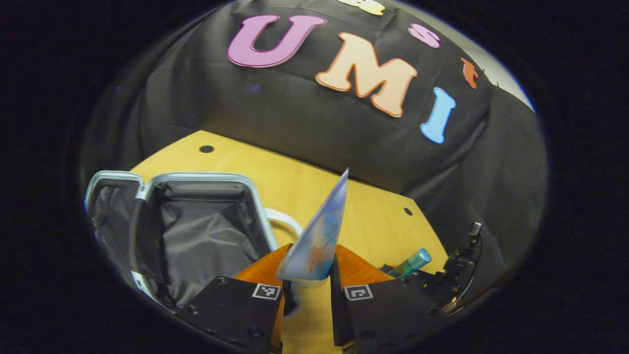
Using depth, how far is the open suitcase at column 196, row 235 from the spot at pixel column 222, row 152? [inches]
Around 14.2 in
Using depth, how far is the spot at pixel column 230, row 83 from the spot at pixel column 264, row 147? [inches]
Around 12.6 in
Using depth, how far is the spot at pixel column 251, row 72 from the spot at pixel column 352, row 280? [inches]
Around 24.4 in
